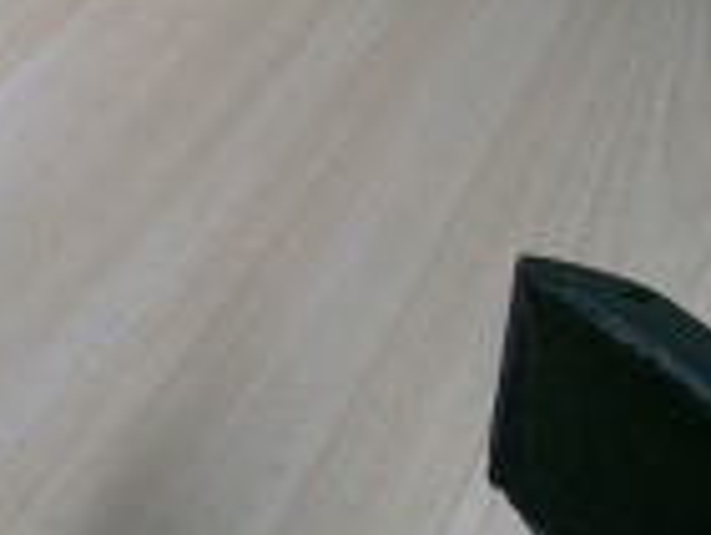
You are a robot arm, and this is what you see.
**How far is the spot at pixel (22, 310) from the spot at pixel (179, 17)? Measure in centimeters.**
8

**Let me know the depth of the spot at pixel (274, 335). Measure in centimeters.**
19

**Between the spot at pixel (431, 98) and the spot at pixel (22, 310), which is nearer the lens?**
spot at pixel (22, 310)

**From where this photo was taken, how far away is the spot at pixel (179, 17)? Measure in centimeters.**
22

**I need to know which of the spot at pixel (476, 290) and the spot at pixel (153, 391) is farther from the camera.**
spot at pixel (476, 290)

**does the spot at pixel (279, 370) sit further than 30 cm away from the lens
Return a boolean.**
false

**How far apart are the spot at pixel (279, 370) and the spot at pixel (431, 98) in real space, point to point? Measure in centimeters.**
7

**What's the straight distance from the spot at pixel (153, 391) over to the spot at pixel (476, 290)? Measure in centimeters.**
6

